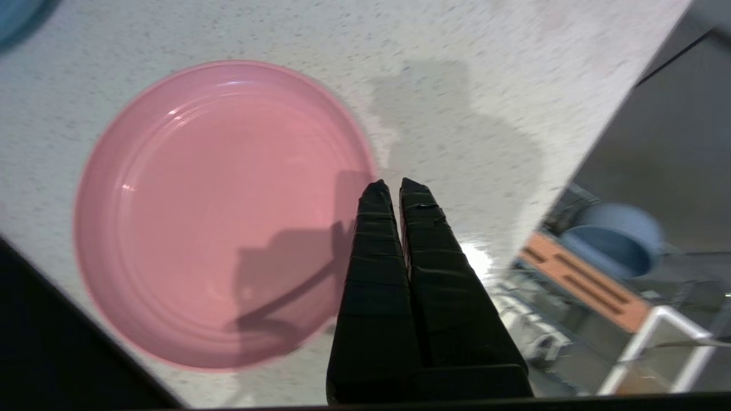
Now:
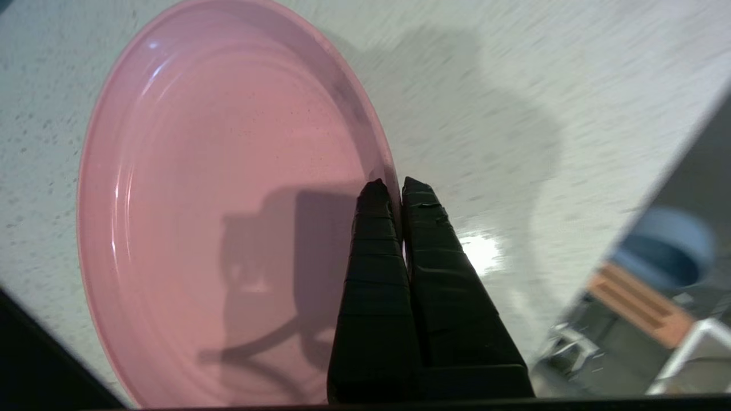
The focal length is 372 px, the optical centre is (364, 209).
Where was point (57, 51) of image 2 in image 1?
[81, 67]
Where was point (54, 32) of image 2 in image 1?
[80, 53]
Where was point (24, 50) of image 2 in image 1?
[54, 67]
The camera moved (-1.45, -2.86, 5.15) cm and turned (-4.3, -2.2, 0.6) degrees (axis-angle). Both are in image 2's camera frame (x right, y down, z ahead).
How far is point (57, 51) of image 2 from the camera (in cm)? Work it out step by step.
Same point in image 1: (81, 67)
Lens distortion: small
With the camera's turn undone = (81, 67) rotated by (4.3, 2.2, -0.6) degrees = (93, 42)
Disparity in x = 93 - 57 = 36 px
Pixels from centre = 93 - 364 = -271 px
Depth = (focal length * move right - pixels from centre * move ahead) / disparity = (372 * (-1.45) - (-271) * 5.15) / 36 = (-539.4 - (-1395.65)) / 36 = 856.25 / 36 = 23.8 cm
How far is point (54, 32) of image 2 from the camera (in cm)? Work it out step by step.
Same point in image 1: (80, 53)
Lens distortion: small
With the camera's turn undone = (80, 53) rotated by (4.3, 2.2, -0.6) degrees = (91, 27)
Disparity in x = 91 - 54 = 37 px
Pixels from centre = 91 - 364 = -273 px
Depth = (focal length * move right - pixels from centre * move ahead) / disparity = (372 * (-1.45) - (-273) * 5.15) / 37 = (-539.4 - (-1405.95)) / 37 = 866.55 / 37 = 23.4 cm
